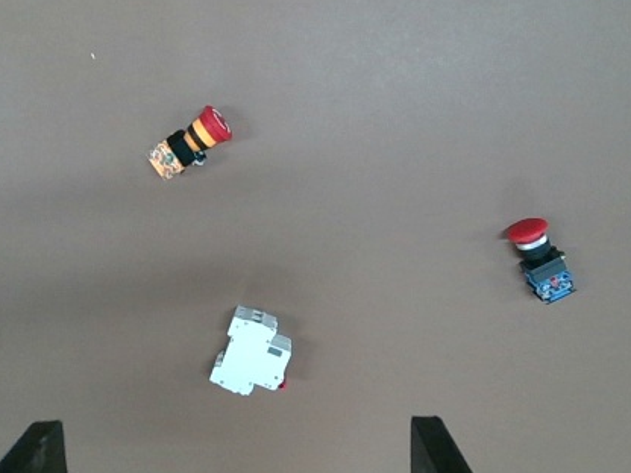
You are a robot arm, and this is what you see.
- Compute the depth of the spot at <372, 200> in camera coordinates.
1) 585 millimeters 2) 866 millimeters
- 1
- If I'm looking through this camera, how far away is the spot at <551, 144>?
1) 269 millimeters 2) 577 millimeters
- 2
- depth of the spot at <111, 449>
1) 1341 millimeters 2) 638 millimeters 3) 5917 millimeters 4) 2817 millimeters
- 2
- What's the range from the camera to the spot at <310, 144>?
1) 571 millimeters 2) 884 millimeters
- 1
